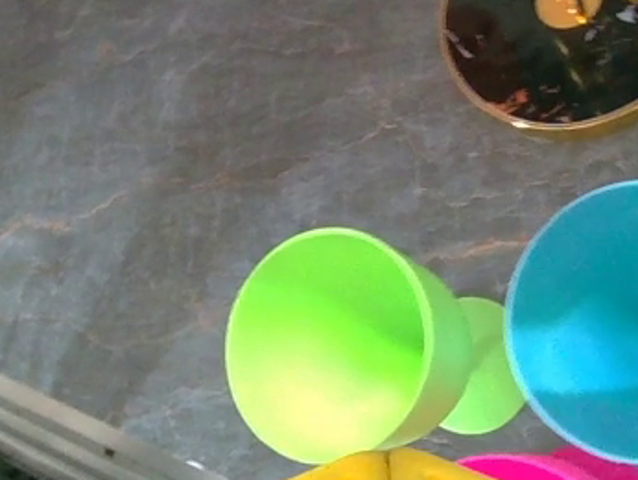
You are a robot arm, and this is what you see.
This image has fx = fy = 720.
Estimate the distance between the camera and the point at (x=80, y=279). A rough figure will do.
About 22 inches
Is the point at (x=332, y=274) located more distant from the camera compared to the point at (x=456, y=436)? Write 1 for yes and 0 for no.
0
Depth reading at the point at (x=537, y=133)? A rough figure will do.
About 16 inches
Of the point at (x=288, y=41) and the point at (x=546, y=159), which one is farther from the camera?
The point at (x=288, y=41)
What is the true 3D distance from the point at (x=537, y=133) to the point at (x=332, y=274)? A rough figure will do.
About 7 inches
Estimate how far from the lens the point at (x=487, y=318) is. A rough figure will do.
About 16 inches
